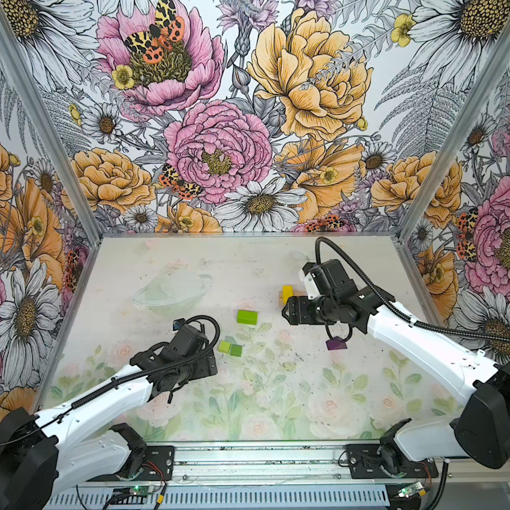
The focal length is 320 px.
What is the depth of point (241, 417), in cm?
82.5
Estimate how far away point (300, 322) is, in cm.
72.7
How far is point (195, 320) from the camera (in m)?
0.77
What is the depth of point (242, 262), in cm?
116.1
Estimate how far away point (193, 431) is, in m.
0.81
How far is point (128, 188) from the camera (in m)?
1.11
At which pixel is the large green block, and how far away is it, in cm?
(245, 317), 101.7 cm
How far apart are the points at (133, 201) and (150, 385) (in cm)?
77.2
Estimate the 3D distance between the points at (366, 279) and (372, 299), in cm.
4.7
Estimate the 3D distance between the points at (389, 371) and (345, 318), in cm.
42.6
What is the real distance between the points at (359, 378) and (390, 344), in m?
0.39
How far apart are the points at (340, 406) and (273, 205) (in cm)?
69.1
